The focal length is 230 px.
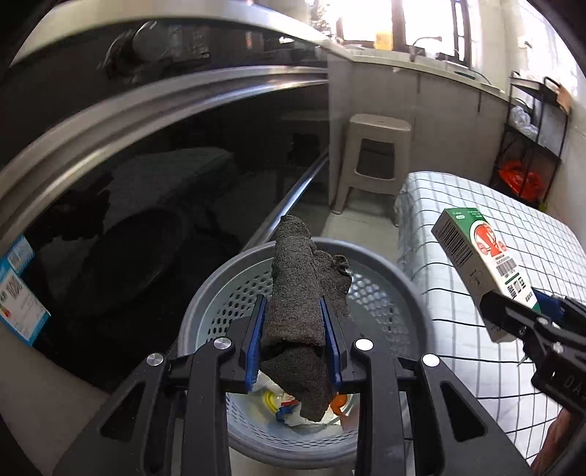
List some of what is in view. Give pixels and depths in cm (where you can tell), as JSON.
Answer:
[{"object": "beige plastic stool", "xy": [377, 154], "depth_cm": 85.1}, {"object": "steel rail", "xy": [133, 133], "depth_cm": 14.9}, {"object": "red bag", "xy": [520, 179]}, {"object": "dark grey rag", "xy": [297, 304], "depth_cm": 9.6}, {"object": "carton", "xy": [480, 264]}, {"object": "grey perforated trash basket", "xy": [388, 289], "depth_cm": 25.4}]

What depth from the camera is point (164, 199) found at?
8.53 inches

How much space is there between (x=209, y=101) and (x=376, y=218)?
972 mm

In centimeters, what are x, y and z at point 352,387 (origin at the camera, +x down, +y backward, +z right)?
(4.8, -6.2, 2.0)

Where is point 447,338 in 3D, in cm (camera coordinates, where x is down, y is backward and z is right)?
(10.5, -19.2, 17.3)

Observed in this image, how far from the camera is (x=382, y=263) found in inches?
9.93

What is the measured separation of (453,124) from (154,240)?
132.5cm

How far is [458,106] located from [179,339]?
4.501 feet

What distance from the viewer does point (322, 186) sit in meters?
0.789

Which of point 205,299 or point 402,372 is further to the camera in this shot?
point 205,299

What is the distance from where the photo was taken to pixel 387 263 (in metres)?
0.251

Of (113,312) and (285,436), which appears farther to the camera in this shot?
(285,436)

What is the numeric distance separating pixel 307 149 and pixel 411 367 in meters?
0.590

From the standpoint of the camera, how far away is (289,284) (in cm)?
10.5

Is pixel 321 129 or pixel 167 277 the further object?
pixel 321 129

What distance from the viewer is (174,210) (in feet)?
0.772

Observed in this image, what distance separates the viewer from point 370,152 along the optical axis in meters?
0.860

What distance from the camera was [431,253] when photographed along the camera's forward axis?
29.2 centimetres
